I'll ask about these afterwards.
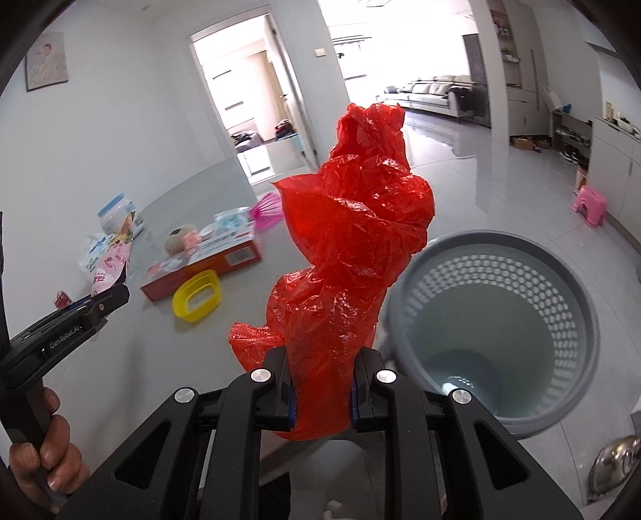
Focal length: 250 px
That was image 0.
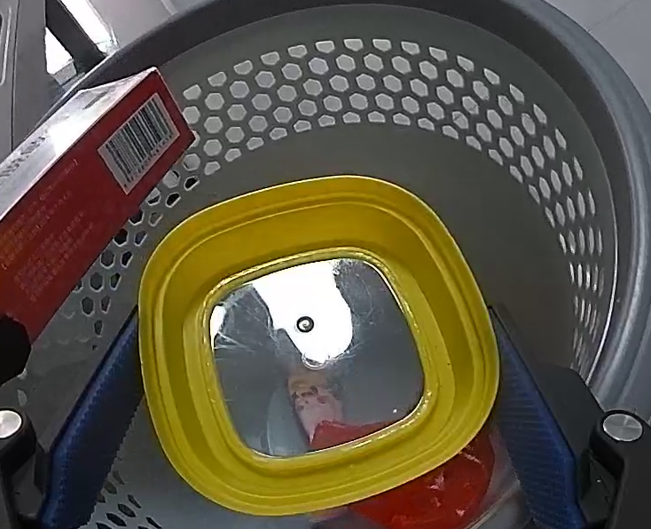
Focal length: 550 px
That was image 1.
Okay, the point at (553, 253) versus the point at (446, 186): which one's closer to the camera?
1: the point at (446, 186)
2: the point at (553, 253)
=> 2
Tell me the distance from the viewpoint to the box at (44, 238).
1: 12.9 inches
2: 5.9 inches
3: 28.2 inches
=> 2
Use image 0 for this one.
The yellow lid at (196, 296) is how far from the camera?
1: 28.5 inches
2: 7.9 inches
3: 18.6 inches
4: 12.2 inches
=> 4
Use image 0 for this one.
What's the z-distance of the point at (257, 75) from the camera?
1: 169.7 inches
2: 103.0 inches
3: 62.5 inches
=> 1
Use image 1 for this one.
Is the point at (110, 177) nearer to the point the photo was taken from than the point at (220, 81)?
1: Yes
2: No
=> 1
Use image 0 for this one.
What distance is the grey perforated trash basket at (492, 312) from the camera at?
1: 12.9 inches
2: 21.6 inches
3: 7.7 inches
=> 1
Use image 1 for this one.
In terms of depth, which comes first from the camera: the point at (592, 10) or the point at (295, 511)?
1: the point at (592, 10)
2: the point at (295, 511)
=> 2
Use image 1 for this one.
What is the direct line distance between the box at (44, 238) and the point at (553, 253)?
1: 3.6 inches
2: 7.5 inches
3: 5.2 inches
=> 2
